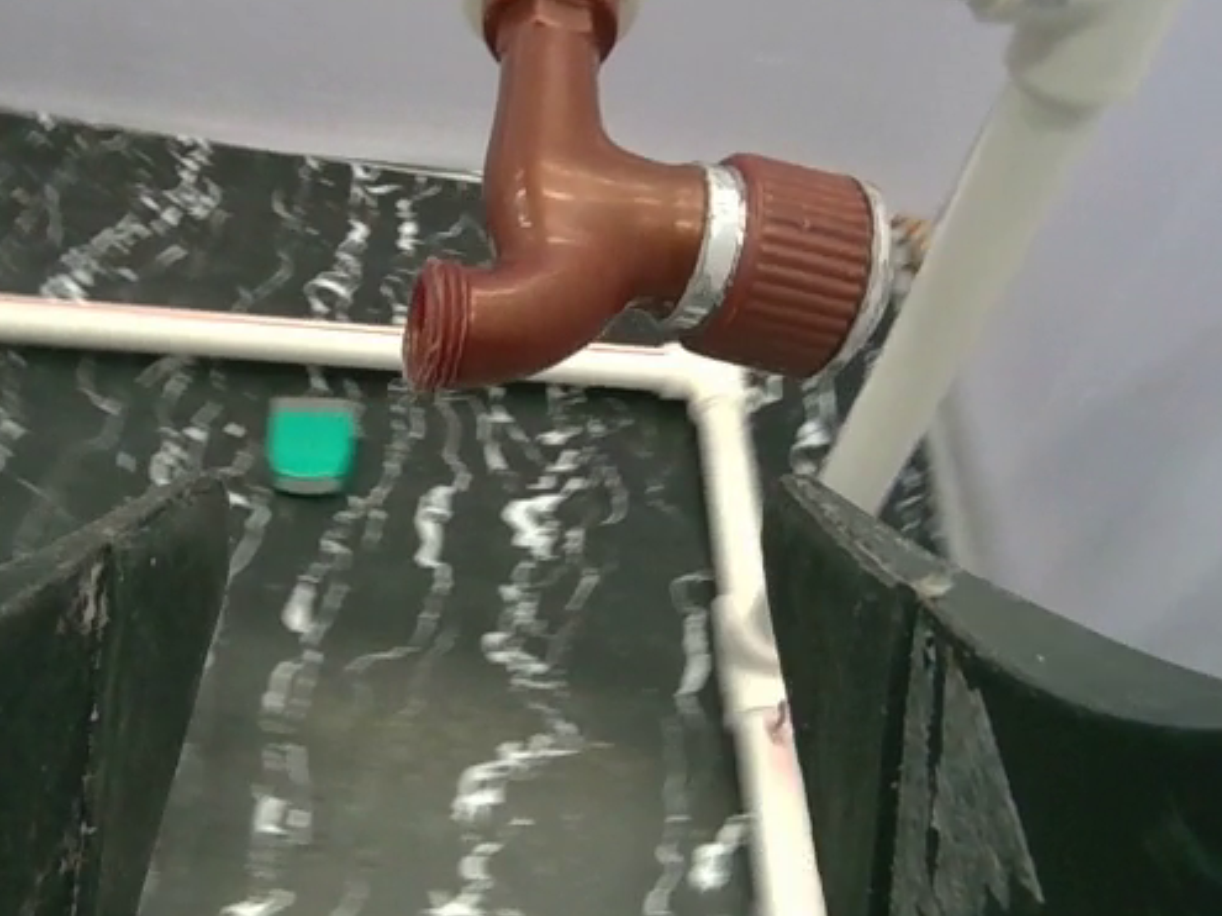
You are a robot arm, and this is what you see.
Q1. Claim one: the dark reddish-brown faucet at column 739, row 245 sits left of the green block at column 309, row 420. Claim two: the dark reddish-brown faucet at column 739, row 245 sits right of the green block at column 309, row 420. Which claim is true, the first claim or the second claim?
A1. the second claim

Q2. With columns numbered from the left edge, is the column shift that would bring the green block at column 309, row 420 to the centre positive or negative?
A2. positive

Q3. Would the green block at column 309, row 420 take up more of the picture if it were relocated to the dark reddish-brown faucet at column 739, row 245's position?
A3. yes

